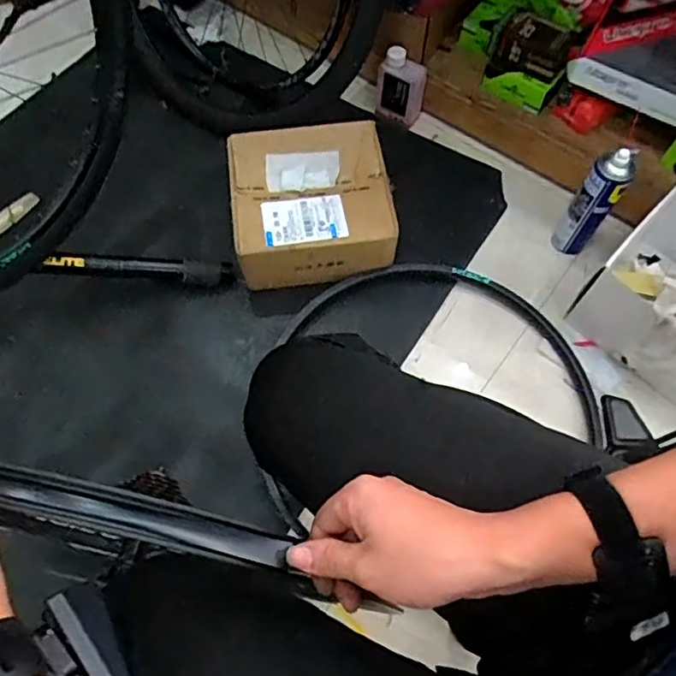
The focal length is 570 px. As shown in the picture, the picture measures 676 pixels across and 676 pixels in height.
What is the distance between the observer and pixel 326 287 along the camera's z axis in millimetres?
1055

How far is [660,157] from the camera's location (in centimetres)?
108.7

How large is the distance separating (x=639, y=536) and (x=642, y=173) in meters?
0.998

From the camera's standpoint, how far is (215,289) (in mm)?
1033

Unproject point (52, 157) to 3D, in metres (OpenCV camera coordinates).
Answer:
(-0.456, -0.288, 0.919)

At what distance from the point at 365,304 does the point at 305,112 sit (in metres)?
0.479

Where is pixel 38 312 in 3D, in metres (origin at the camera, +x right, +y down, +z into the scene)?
(-0.492, -0.042, 0.945)

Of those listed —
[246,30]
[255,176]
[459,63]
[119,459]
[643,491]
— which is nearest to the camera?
[643,491]

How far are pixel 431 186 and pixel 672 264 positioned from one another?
48.9cm

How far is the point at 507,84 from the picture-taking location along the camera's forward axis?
1.112 metres

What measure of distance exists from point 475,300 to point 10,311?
2.619 feet

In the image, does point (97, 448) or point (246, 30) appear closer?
point (97, 448)

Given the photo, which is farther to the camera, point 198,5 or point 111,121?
point 198,5

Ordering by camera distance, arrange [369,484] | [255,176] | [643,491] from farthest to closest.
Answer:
[255,176], [369,484], [643,491]

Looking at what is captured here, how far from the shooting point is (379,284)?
3.473 ft

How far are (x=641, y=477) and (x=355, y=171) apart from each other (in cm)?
82.9

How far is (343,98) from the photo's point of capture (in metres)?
1.278

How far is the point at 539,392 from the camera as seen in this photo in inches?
39.74

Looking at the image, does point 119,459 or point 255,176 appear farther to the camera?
point 255,176

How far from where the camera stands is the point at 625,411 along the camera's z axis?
982 mm

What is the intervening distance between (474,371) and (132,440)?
0.593m

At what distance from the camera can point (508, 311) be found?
1.049 meters

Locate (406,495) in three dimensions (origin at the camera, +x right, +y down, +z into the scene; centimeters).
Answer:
(4.2, 9.6, 35.1)
